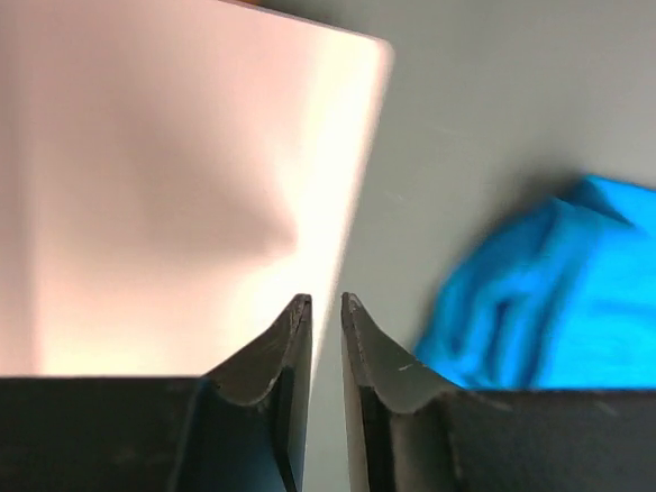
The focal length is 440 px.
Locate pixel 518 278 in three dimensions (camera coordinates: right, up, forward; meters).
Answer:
(0.101, -0.017, 0.234)

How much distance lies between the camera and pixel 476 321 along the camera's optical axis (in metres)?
0.24

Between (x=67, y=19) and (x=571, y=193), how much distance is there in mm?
229

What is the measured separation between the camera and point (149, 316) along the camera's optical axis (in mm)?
171

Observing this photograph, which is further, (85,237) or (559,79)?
(559,79)

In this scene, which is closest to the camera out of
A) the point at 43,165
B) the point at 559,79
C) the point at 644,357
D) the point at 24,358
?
the point at 43,165

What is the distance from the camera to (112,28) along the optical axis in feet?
0.40

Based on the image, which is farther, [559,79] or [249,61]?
[559,79]

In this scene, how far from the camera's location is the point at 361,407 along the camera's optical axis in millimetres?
63

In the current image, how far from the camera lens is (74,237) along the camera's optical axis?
0.15 meters

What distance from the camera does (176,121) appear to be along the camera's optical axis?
14.1 cm

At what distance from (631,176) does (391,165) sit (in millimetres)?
137

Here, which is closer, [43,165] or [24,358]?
[43,165]

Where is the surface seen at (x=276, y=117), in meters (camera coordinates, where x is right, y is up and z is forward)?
(-0.018, 0.044, 0.150)

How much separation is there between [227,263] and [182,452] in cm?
14.1

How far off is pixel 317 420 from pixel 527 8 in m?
0.24

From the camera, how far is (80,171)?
14.0cm

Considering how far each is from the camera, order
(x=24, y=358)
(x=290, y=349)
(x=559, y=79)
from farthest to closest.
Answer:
(x=559, y=79) > (x=24, y=358) > (x=290, y=349)

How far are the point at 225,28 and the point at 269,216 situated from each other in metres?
0.07

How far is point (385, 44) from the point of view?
173mm

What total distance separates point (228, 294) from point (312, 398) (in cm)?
11.2

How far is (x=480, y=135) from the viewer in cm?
20.2

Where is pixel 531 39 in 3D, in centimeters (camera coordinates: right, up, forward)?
(8.6, 8.7, 18.5)
